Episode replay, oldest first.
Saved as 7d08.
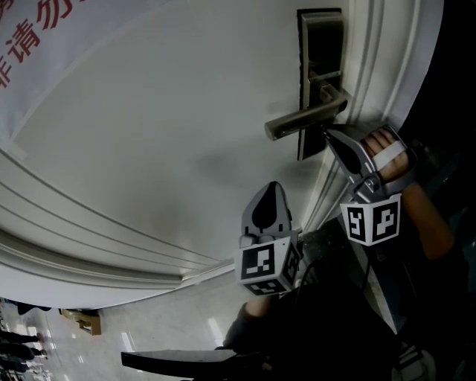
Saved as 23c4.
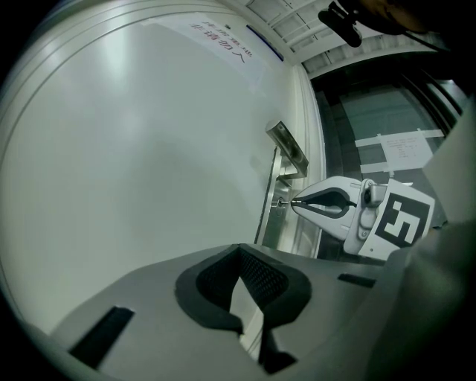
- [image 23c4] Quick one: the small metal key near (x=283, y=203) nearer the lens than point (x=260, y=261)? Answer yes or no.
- No
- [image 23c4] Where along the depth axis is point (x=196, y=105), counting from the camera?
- About 5.2 inches.
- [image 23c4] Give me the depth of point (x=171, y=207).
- It's roughly 4.5 inches from the lens.
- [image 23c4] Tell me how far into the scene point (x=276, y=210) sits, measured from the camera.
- Estimated at 8.4 inches.
